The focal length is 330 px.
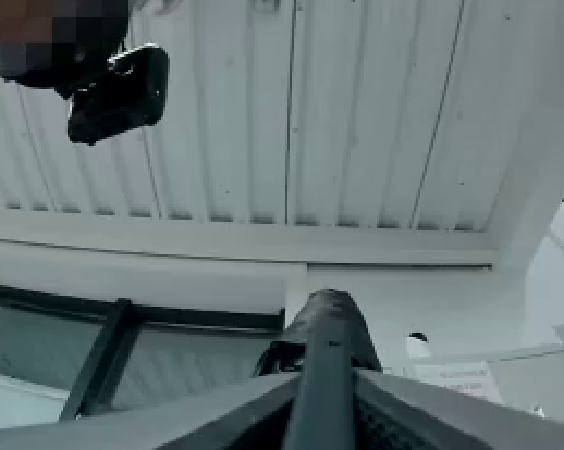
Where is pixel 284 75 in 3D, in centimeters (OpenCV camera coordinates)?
(-0.1, -66.8, 139.3)

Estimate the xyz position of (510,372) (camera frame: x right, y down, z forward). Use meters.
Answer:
(0.600, 0.410, 0.721)

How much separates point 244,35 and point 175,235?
1093mm

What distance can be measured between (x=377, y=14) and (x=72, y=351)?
7.467ft

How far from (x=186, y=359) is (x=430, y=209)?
5.167ft

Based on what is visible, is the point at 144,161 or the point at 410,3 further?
the point at 144,161

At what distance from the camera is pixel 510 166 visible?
1.53 metres

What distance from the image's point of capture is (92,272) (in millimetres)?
1777

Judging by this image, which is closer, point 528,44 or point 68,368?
point 528,44

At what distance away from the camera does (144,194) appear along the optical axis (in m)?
1.82

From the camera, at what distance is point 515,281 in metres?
1.60

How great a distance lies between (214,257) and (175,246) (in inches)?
8.99

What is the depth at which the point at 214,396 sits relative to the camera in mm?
87

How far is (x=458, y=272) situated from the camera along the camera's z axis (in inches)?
66.45

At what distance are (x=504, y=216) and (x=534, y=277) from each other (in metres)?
0.44

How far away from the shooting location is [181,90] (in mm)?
1462

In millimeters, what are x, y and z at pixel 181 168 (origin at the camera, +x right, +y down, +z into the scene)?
(-527, -291, 1703)

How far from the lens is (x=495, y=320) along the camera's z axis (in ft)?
4.58

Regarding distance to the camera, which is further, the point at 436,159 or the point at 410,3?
the point at 436,159

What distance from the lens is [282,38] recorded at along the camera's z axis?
1298 mm

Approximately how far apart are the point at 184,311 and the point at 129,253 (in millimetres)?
446
